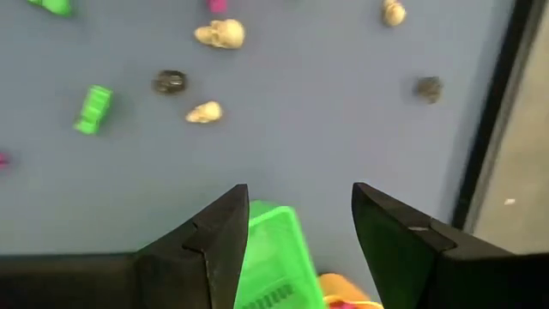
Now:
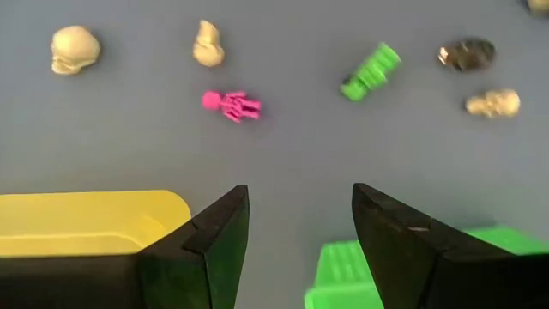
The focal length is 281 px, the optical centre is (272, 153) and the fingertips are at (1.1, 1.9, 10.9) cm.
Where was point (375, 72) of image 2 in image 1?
[91, 111]
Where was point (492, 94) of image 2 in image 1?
[196, 107]
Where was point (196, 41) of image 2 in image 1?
out of view
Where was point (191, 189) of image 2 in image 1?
out of view
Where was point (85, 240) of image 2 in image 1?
out of view
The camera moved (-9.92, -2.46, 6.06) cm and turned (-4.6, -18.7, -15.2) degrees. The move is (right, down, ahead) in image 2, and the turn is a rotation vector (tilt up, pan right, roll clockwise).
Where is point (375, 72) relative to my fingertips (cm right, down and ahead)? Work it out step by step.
Same point in image 1: (91, 111)
Lens distortion: small
Corrected for the turn = (91, 111) rotated by (4.6, 18.7, 15.2) degrees = (216, 65)
Parallax in x = 216 - 375 = -159 px
Pixels from centre = 216 - 272 = -56 px
Depth = (focal length · move right - pixels from centre · move ahead) / parallax = (281 · (-9.92) - (-56) · 6.06) / (-159) = (-2787.52 - (-339.36)) / (-159) = -2448.16 / (-159) = 15.4 cm
Right of the camera = (x - centre x) · depth / focal length = (375 - 272) · 15.4 / 281 = 5.6 cm
Down from the camera = (y - centre y) · depth / focal length = (72 - 153) · 15.4 / 281 = -4.4 cm
From the fingertips = (right, down, depth) - fingertips = (5.6, -4.4, 15.4) - (1.1, 1.9, 10.9) = (4.5, -6.3, 4.5) cm
Would closing now pinch that exact spot? no
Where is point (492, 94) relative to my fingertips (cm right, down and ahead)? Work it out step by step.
Same point in image 1: (196, 107)
Lens distortion: small
Corrected for the turn = (196, 107) rotated by (4.6, 18.7, 15.2) degrees = (305, 79)
Parallax in x = 305 - 492 = -187 px
Pixels from centre = 305 - 272 = 33 px
Depth = (focal length · move right - pixels from centre · move ahead) / parallax = (281 · (-9.92) - 33 · 6.06) / (-187) = (-2787.52 - 199.98) / (-187) = -2987.5 / (-187) = 16.0 cm
Right of the camera ≈ 12.7 cm
Down from the camera ≈ -3.4 cm
From the fingertips = (right, down, depth) - fingertips = (12.7, -3.4, 16.0) - (1.1, 1.9, 10.9) = (11.6, -5.3, 5.1) cm
Would closing now pinch that exact spot? no
